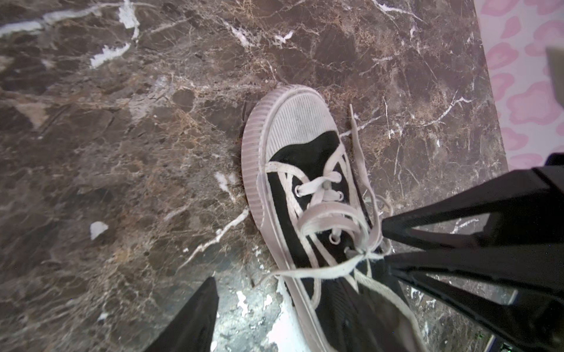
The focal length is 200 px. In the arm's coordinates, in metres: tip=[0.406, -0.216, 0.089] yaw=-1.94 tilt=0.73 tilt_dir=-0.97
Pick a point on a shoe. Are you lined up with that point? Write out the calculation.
Shoe: pixel (306, 204)
Spot straight below the gripper: (229, 252)
Error right in the image ~ 0.049 m
Error up in the image ~ 0.036 m
Image right, in the arm's axes = (cos(yaw), sin(yaw)) = (cos(-1.94), sin(-1.94)) = (-0.361, -0.933)
Image up, in the arm's axes = (-sin(yaw), cos(yaw)) = (0.933, -0.361)
Move = error right * image right + error up * image up = 0.049 * (-0.361, -0.933) + 0.036 * (0.933, -0.361) = (0.016, -0.059) m
Goal = tip + move = (0.406, -0.216) + (0.016, -0.059) = (0.422, -0.275) m
Length of the move = sqrt(0.016**2 + (-0.059)**2) = 0.061 m
Lined up (within 0.02 m)? 0.061 >= 0.02, so no
